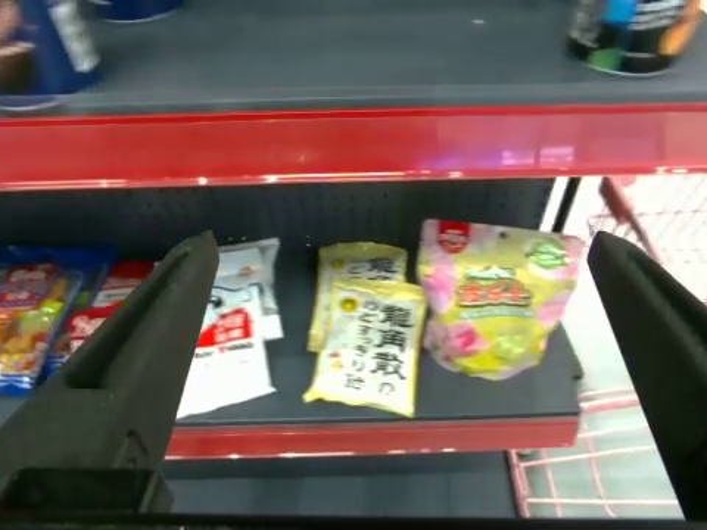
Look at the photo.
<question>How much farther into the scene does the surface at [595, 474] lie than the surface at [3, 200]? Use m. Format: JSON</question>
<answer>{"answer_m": 0.266}</answer>
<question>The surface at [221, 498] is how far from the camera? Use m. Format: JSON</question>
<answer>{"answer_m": 0.904}</answer>
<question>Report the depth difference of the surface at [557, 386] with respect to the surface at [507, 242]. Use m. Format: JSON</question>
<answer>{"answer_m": 0.083}</answer>
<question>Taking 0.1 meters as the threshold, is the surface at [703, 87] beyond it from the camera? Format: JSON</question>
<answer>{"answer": true}</answer>
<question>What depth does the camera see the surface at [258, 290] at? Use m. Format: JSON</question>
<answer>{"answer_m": 0.662}</answer>
